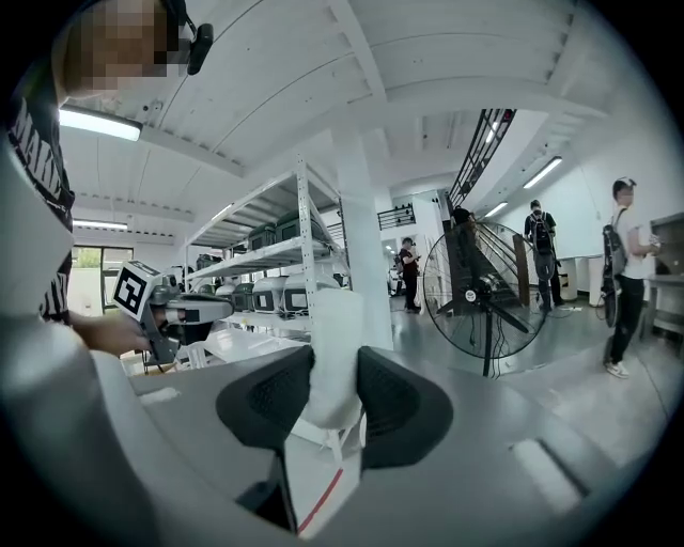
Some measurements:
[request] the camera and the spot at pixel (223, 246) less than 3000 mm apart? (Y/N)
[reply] Y
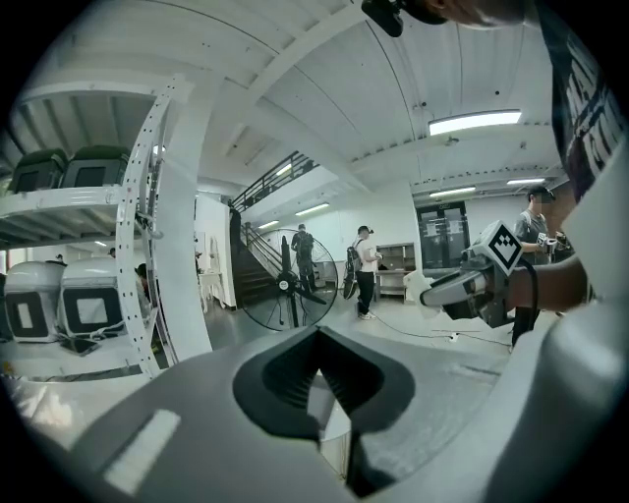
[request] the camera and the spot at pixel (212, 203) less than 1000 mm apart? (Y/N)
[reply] N
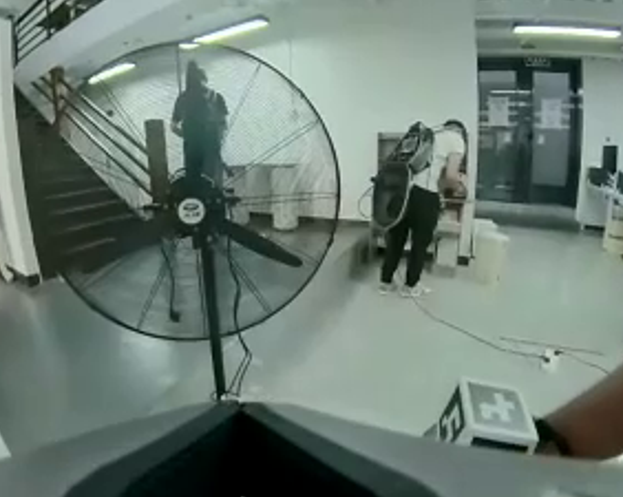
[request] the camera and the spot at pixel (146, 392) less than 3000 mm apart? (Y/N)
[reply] Y
